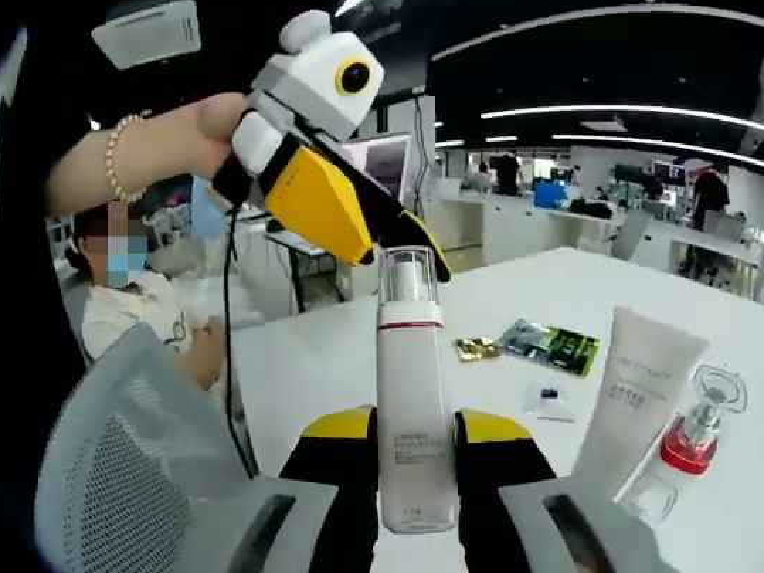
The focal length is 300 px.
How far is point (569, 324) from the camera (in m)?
0.514
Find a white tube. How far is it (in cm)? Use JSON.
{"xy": [652, 356], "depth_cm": 11.9}
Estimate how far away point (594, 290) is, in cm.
67.1
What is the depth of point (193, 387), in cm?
23.8
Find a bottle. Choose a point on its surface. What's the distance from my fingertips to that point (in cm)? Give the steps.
Where the fingertips would meet: pixel (443, 401), depth ≈ 12.8 cm
Bottle: pixel (416, 420), depth ≈ 9.9 cm
Ahead = object depth - fingertip depth = 9.9 - 12.8 = -2.9 cm
Right of the fingertips ≈ -1.2 cm
Down from the fingertips ≈ -0.5 cm
Straight-line distance = sqrt(ahead^2 + right^2 + down^2) = sqrt((-2.9)^2 + (-1.2)^2 + (-0.5)^2) = 3.2 cm
